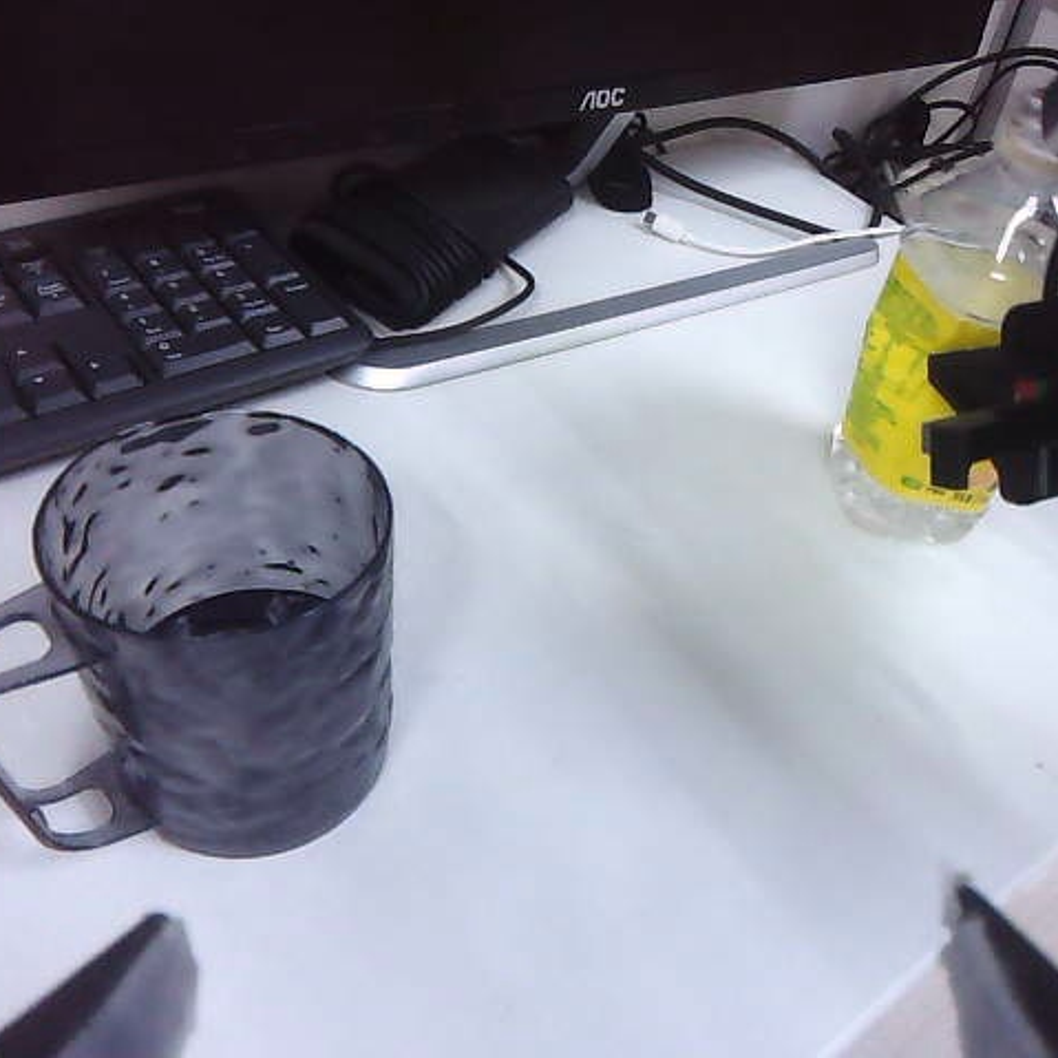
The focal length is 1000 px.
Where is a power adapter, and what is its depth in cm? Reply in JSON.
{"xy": [429, 210], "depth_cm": 46.3}
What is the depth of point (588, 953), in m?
0.273
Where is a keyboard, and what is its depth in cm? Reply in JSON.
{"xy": [91, 305], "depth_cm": 39.1}
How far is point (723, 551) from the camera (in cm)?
39.0
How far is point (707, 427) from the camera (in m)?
0.445
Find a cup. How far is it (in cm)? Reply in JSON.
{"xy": [224, 639], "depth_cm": 21.0}
